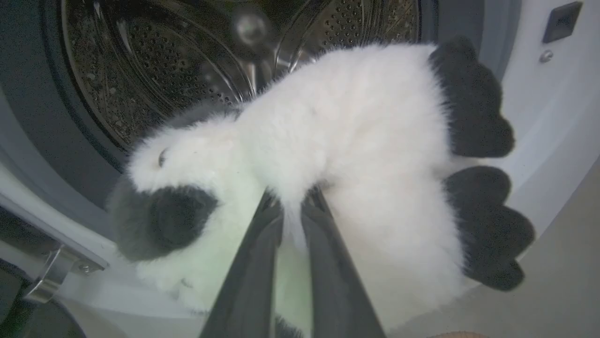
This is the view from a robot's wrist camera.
farther from camera (pixel [41, 242] vs pixel [105, 318]): pixel [105, 318]
pixel [62, 300] camera range: 7.0 in
distance between pixel [84, 220] and pixel [41, 242]: 1.5 in
